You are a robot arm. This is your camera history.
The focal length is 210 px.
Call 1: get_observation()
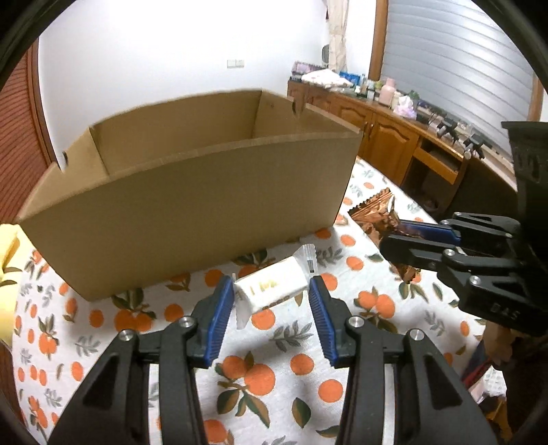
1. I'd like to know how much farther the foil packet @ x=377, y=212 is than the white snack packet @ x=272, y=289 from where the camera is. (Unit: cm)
Taking the white snack packet @ x=272, y=289 as the reference, the foil packet @ x=377, y=212 is farther away by 3.2cm.
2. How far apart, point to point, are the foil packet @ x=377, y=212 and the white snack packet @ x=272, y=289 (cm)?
The direct distance between the foil packet @ x=377, y=212 and the white snack packet @ x=272, y=289 works out to 9.6cm.
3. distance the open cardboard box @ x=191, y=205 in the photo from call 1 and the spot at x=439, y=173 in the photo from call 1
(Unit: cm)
The actual distance between the open cardboard box @ x=191, y=205 in the photo from call 1 and the spot at x=439, y=173 in the photo from call 1 is close to 130.4cm.
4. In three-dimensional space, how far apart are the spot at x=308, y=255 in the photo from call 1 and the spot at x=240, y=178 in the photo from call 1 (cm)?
The distance of the spot at x=308, y=255 in the photo from call 1 from the spot at x=240, y=178 in the photo from call 1 is about 7.2cm.
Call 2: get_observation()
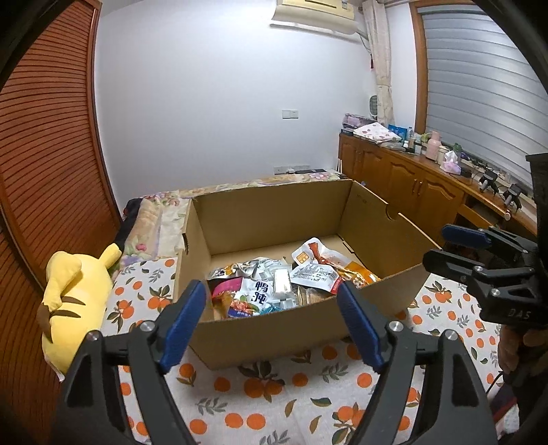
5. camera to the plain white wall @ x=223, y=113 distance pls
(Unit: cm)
Looking through the camera, the plain white wall @ x=223, y=113 is about 170.7cm away.
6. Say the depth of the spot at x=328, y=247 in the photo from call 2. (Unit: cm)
The distance between the lens and the spot at x=328, y=247 in the photo from call 2 is 40.3cm.
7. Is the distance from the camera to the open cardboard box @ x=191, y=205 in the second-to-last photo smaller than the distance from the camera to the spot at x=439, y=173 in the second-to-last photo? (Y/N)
Y
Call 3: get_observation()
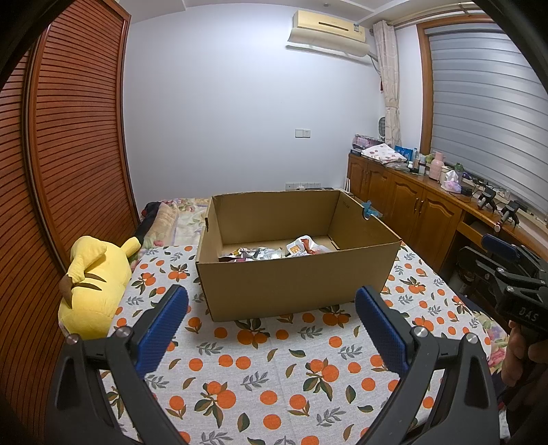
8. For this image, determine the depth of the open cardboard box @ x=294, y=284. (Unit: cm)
From the viewpoint of this photo, the open cardboard box @ x=294, y=284 is 28.0cm away.
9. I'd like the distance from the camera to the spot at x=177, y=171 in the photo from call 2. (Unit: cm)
The distance between the lens and the spot at x=177, y=171 in the photo from call 2 is 187.6cm.
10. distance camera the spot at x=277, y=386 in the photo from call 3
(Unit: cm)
Seen from the camera, the spot at x=277, y=386 in the photo from call 3 lies at a depth of 20.9cm.
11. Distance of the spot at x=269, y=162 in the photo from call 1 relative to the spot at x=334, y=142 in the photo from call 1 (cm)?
The spot at x=334, y=142 in the photo from call 1 and the spot at x=269, y=162 in the photo from call 1 are 6.1cm apart.
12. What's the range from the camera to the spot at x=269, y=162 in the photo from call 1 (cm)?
The camera's distance to the spot at x=269, y=162 in the photo from call 1 comes out to 14.9cm.
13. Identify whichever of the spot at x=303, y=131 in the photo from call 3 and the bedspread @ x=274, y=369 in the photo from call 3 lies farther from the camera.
Of the spot at x=303, y=131 in the photo from call 3 and the bedspread @ x=274, y=369 in the photo from call 3, the one sitting further away is the spot at x=303, y=131 in the photo from call 3.
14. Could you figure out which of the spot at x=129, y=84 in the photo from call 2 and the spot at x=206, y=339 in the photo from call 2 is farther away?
Checking the spot at x=129, y=84 in the photo from call 2 against the spot at x=206, y=339 in the photo from call 2, the farther from the camera turns out to be the spot at x=129, y=84 in the photo from call 2.
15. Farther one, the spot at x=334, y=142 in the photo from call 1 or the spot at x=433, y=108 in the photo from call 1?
For the spot at x=334, y=142 in the photo from call 1 versus the spot at x=433, y=108 in the photo from call 1, the deeper object is the spot at x=433, y=108 in the photo from call 1.
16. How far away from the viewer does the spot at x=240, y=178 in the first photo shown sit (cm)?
Looking through the camera, the spot at x=240, y=178 in the first photo shown is about 14.8cm away.
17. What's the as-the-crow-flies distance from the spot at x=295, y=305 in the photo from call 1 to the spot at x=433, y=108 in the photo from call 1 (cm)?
The spot at x=295, y=305 in the photo from call 1 and the spot at x=433, y=108 in the photo from call 1 sit about 176.4cm from each other.
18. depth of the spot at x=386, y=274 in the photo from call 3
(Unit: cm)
In camera coordinates, the spot at x=386, y=274 in the photo from call 3 has a depth of 31.9cm.
